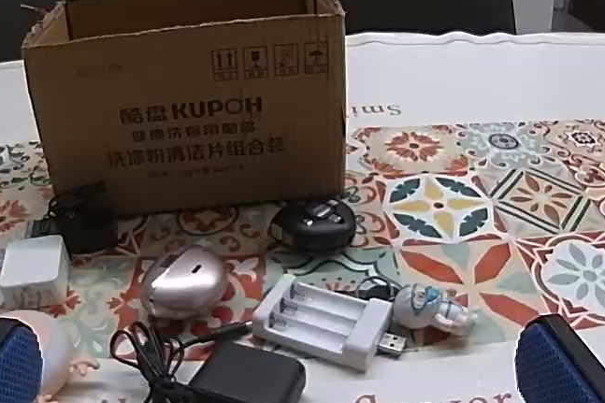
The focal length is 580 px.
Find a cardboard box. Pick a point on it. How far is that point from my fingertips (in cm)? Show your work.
Where the fingertips would meet: at (281, 314), depth ≈ 12.9 cm
Cardboard box: at (192, 96), depth ≈ 39.5 cm
Ahead = object depth − fingertip depth = 39.5 − 12.9 = 26.6 cm
Right of the fingertips ≈ -5.9 cm
Down from the fingertips ≈ -7.7 cm
Total distance = √(ahead² + right² + down²) = √(26.6² + (-5.9)² + (-7.7)²) = 28.3 cm
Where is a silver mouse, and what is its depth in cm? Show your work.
Pixel: (186, 281)
Opposite edges: (141, 304), (225, 267)
Span in the image = √((225 − 141)² + (304 − 267)²) = 92 px
Actual span ≈ 5.6 cm
Distance from the camera = focal length × actual span / span in the image = 580 × 5.6 / 92 = 35.3 cm
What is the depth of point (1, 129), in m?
0.606
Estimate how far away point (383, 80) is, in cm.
66.3
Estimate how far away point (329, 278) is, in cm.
37.2
